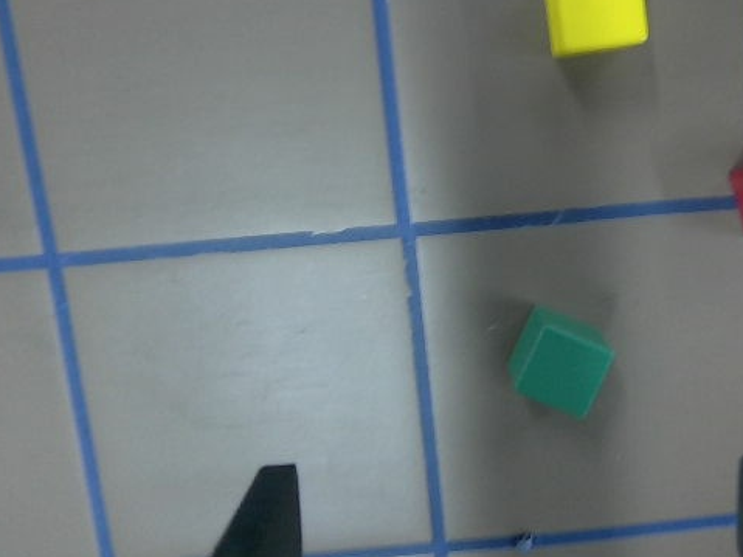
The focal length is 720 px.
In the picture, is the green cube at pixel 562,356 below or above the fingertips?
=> Above
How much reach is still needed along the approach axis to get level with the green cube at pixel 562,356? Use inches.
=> ~11.2 in
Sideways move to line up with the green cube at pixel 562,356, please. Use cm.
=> Right 5.1 cm
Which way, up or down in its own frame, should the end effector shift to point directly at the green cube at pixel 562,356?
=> Down
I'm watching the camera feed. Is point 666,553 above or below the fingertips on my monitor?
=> Below
